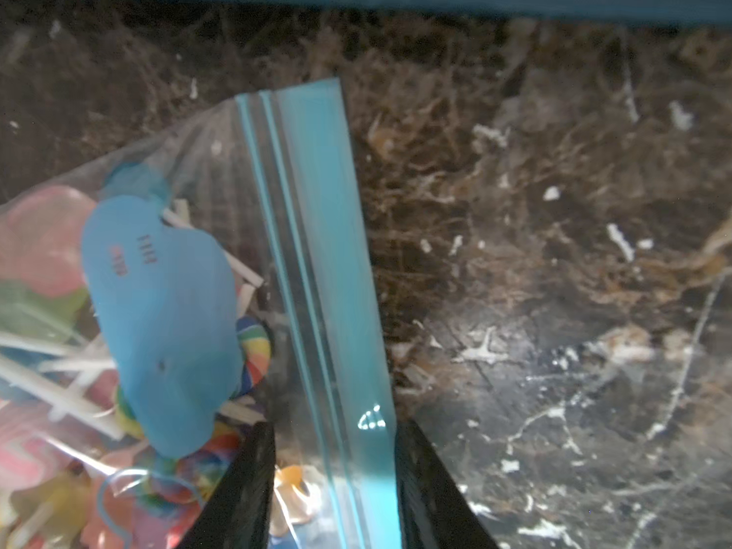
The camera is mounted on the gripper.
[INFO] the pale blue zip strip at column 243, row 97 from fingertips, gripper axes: Left: 21 millimeters, up: 83 millimeters, forward: 25 millimeters.
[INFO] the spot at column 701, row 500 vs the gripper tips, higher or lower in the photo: Lower.
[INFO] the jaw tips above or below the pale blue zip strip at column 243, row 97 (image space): Below.
